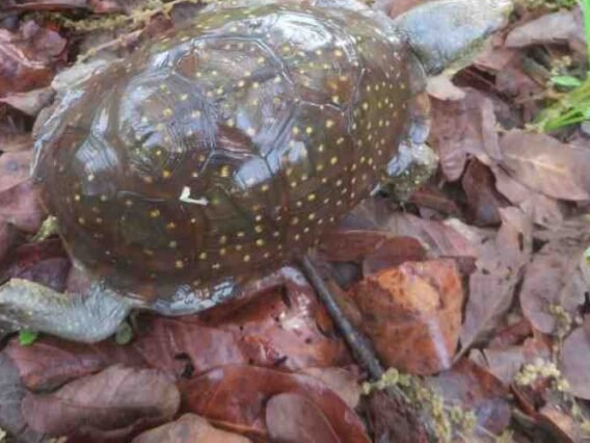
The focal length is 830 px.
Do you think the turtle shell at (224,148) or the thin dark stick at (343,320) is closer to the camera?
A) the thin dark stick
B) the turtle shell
B) the turtle shell

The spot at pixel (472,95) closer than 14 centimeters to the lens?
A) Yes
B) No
B) No

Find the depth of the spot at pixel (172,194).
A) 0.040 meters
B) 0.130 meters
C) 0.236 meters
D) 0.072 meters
C) 0.236 meters

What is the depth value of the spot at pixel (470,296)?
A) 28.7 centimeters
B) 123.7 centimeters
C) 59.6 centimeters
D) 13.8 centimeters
A) 28.7 centimeters

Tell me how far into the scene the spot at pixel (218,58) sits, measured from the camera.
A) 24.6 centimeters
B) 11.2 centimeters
A) 24.6 centimeters

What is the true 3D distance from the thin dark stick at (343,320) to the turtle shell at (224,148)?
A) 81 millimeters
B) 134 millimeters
A) 81 millimeters

